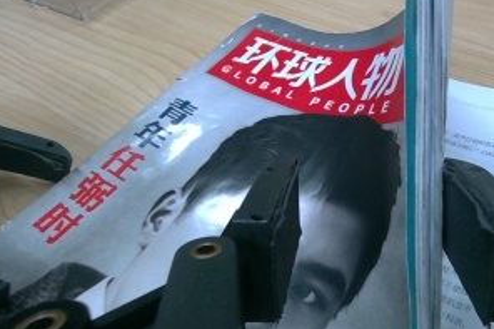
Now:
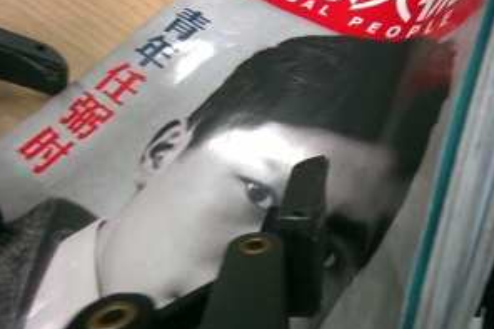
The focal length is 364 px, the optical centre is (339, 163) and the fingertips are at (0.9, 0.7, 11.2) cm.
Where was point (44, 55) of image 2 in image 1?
[52, 150]
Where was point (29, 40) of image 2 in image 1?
[40, 139]
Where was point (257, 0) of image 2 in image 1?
[235, 89]
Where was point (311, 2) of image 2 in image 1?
[279, 88]
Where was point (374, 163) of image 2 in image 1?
[340, 221]
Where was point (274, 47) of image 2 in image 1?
[251, 126]
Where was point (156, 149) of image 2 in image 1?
[155, 215]
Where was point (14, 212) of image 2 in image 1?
[29, 279]
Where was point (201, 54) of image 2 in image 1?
[190, 135]
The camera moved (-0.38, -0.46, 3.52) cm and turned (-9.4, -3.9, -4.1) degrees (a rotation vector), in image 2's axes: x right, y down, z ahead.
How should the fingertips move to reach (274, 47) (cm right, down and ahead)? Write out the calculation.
In image 1: (251, 126)
Lens distortion: small
With the camera's turn undone = (251, 126) rotated by (9.4, 3.9, 4.1) degrees = (280, 60)
Disparity in y = 60 - 47 = 13 px
Pixels from centre = 60 - 163 = -103 px
Depth = (focal length * move down - pixels from centre * move ahead) / disparity = (364 * (-0.46) - (-103) * 3.52) / 13 = (-167.44 - (-362.56)) / 13 = 195.12 / 13 = 15.0 cm
Right of the camera = (x - centre x) * depth / focal length = (274 - 339) * 15.0 / 364 = -2.7 cm
Down from the camera = (y - centre y) * depth / focal length = (47 - 163) * 15.0 / 364 = -4.8 cm
Offset = (right, down, depth) - fingertips = (-2.7, -4.8, 15.0) - (0.9, 0.7, 11.2) = (-3.6, -5.5, 3.8) cm
If I closed now, would that point be between the fingertips? no
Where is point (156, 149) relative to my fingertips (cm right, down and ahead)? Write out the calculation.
In image 1: (155, 215)
Lens distortion: small
With the camera's turn undone = (155, 215) rotated by (9.4, 3.9, 4.1) degrees = (185, 142)
Disparity in x = 185 - 156 = 29 px
Pixels from centre = 185 - 339 = -154 px
Depth = (focal length * move right - pixels from centre * move ahead) / disparity = (364 * (-0.38) - (-154) * 3.52) / 29 = (-138.32 - (-542.08)) / 29 = 403.76 / 29 = 13.9 cm
Right of the camera = (x - centre x) * depth / focal length = (156 - 339) * 13.9 / 364 = -7.0 cm
Down from the camera = (y - centre y) * depth / focal length = (149 - 163) * 13.9 / 364 = -0.5 cm
Offset = (right, down, depth) - fingertips = (-7.0, -0.5, 13.9) - (0.9, 0.7, 11.2) = (-7.9, -1.2, 2.7) cm
If I closed now, would that point be between the fingertips? no
